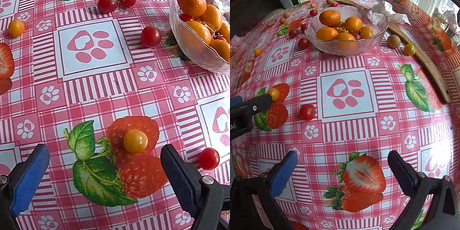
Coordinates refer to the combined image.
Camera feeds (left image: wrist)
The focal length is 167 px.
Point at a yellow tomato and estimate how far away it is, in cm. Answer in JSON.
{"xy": [135, 141], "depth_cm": 12.7}
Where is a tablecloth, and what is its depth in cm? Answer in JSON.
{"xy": [91, 89], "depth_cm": 15.7}
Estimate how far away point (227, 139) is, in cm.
14.1
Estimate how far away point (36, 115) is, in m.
0.15
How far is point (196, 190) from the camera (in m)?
0.06
